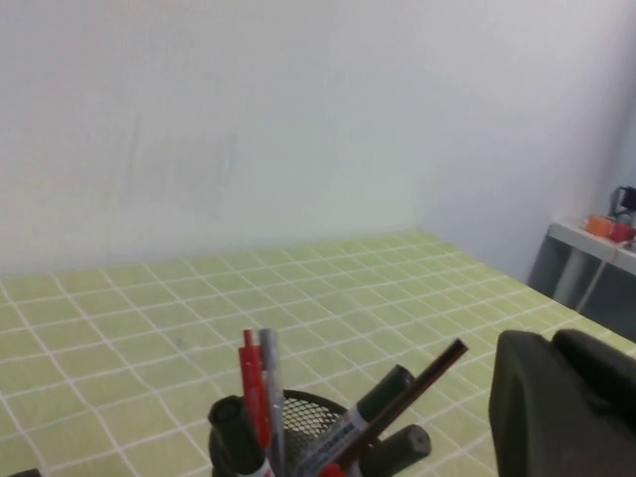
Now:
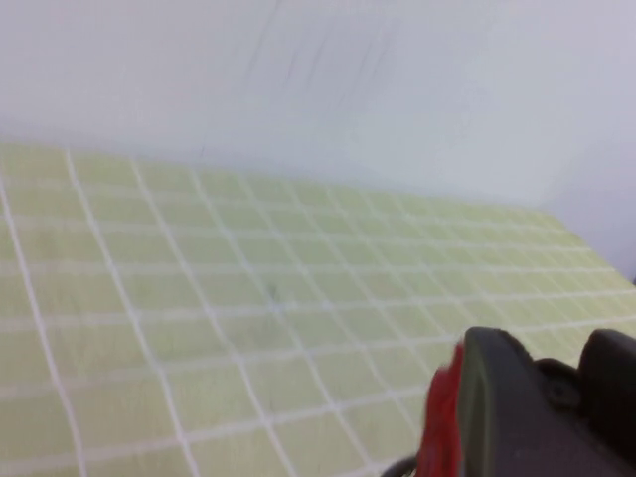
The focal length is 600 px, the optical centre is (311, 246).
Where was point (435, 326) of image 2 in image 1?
[318, 338]
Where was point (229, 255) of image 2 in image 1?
[141, 324]
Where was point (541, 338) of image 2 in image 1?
[411, 329]
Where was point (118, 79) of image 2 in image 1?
[28, 216]
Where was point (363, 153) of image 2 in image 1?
[245, 223]
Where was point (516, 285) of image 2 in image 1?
[390, 294]
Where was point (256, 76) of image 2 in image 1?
[137, 186]
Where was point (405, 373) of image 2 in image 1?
[293, 374]
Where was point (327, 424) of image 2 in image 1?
hidden
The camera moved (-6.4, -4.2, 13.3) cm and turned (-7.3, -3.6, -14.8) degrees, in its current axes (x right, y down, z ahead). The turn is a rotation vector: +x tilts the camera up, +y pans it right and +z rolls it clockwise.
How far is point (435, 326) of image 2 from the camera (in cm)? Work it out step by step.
Same point in image 1: (318, 338)
Lens distortion: small
With the camera's turn undone = (318, 338) rotated by (7.3, 3.6, 14.8) degrees = (341, 265)
Disparity in x = 341 − 435 = -94 px
Pixels from centre = 341 − 311 = 30 px
Depth = (focal length × move right − pixels from centre × move ahead) / disparity = (600 × (-6.4) − 30 × 13.3) / (-94) = (-3840 − 399) / (-94) = -4239 / (-94) = 45.1 cm
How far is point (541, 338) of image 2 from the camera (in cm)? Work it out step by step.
Same point in image 1: (411, 329)
Lens distortion: small
With the camera's turn undone = (411, 329) rotated by (7.3, 3.6, 14.8) degrees = (434, 281)
Disparity in x = 434 − 541 = -107 px
Pixels from centre = 434 − 311 = 123 px
Depth = (focal length × move right − pixels from centre × move ahead) / disparity = (600 × (-6.4) − 123 × 13.3) / (-107) = (-3840 − 1635.9) / (-107) = -5475.9 / (-107) = 51.2 cm
